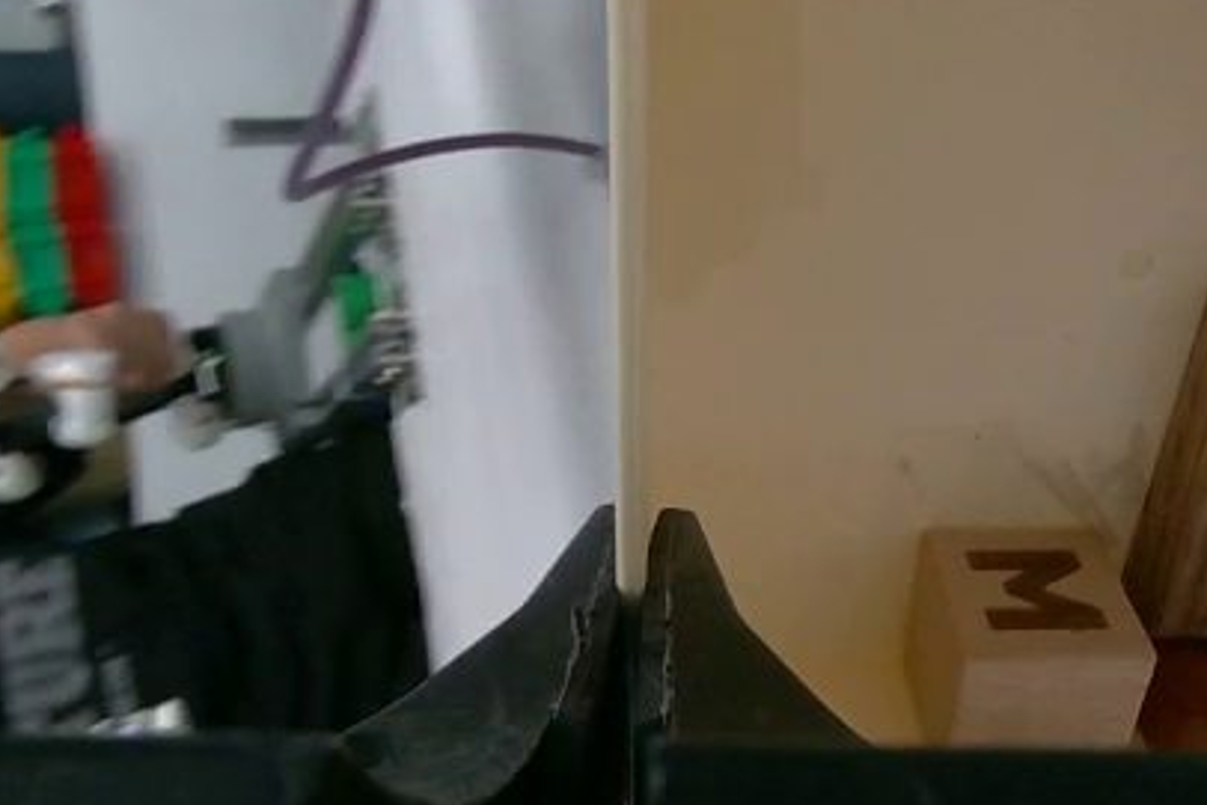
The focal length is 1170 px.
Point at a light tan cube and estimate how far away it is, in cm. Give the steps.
Location: (1033, 652)
Endpoints: (908, 638), (1146, 638)
Size in pixels = 1146 - 908 = 238 px
Real size: about 3.9 cm
Distance from the camera = focal length * real size / size in pixels = 1170 * 3.9 / 238 = 19.2 cm
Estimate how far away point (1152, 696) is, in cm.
19.8
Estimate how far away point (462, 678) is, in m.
0.089
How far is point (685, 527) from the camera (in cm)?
13.2
